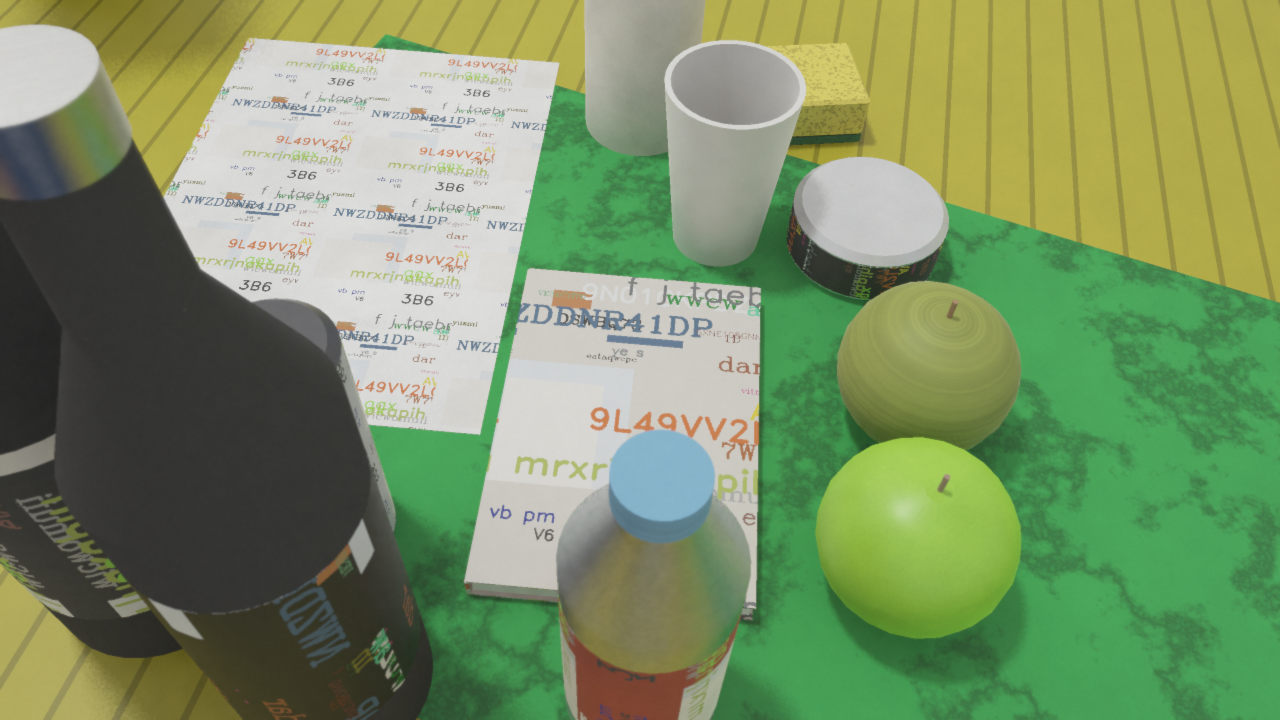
Can you tell how far the book at 603,394 is from the camera? (Unit: inches) Digits only. Answer: 19.7
Can you tell how far the bottle at 199,422 is from the camera? (Unit: inches) Digits only. Answer: 9.4
Can you tell how far the spot at 859,158 is from the camera? (Unit: inches) Digits only. Answer: 22.8
Can you tell how far the cup at 727,156 is from the camera? (Unit: inches) Digits only. Answer: 19.6
Can you tell how far the spot at 493,106 is from the camera? (Unit: inches) Digits only. Answer: 25.6
Can you tell how far the spot at 498,154 is from the camera? (Unit: inches) Digits only. Answer: 24.5
Of the spot at 646,256 and the spot at 788,719, which one is farther from the camera? Answer: spot at 646,256
